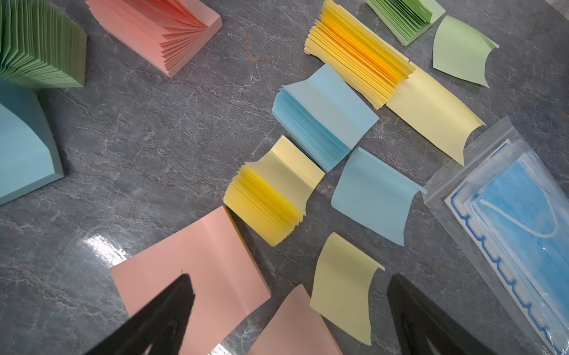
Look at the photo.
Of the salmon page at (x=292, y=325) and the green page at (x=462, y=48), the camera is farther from the green page.
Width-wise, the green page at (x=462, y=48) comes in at 8.1 cm.
